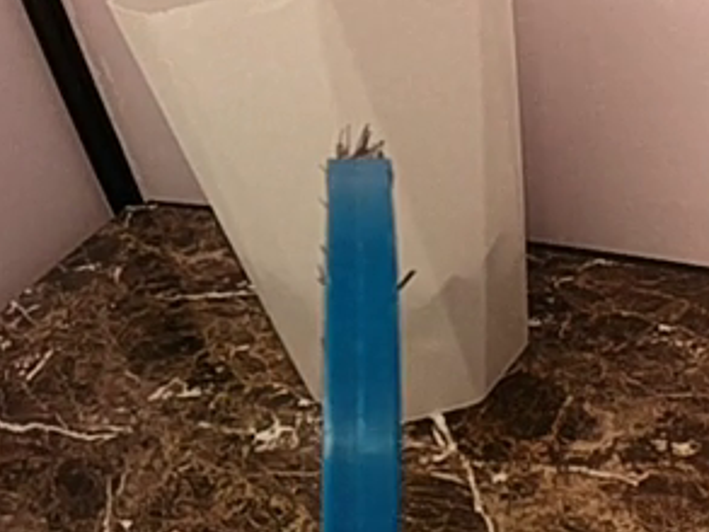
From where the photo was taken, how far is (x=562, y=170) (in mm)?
629

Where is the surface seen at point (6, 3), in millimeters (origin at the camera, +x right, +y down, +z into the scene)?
(-372, -289, 813)

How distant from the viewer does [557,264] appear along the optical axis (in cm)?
62.4

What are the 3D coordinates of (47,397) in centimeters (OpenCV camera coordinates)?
(-25.3, 10.5, 64.3)

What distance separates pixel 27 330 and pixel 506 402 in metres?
0.469

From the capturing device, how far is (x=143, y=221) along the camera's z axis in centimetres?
87.6

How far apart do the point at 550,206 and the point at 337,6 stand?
355 millimetres

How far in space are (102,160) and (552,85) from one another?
0.553m

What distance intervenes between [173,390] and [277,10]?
1.131 ft

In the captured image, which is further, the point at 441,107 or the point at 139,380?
the point at 139,380

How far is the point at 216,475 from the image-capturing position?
0.521 m

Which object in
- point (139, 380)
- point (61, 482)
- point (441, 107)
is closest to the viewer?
point (441, 107)

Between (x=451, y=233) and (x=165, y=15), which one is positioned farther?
(x=451, y=233)

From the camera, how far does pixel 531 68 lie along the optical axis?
1.947ft

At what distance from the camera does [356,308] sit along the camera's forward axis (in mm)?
86

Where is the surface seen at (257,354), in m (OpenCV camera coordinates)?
(-0.073, 0.066, 0.622)

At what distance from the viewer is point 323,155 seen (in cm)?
39.5

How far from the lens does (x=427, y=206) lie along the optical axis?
42.3 centimetres

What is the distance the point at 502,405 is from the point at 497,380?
0.023m

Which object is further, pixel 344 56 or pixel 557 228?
pixel 557 228

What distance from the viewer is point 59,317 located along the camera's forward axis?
750 millimetres

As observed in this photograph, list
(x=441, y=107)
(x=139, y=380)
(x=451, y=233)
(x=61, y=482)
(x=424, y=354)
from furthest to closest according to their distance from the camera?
1. (x=139, y=380)
2. (x=61, y=482)
3. (x=424, y=354)
4. (x=451, y=233)
5. (x=441, y=107)

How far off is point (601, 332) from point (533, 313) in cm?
5.5
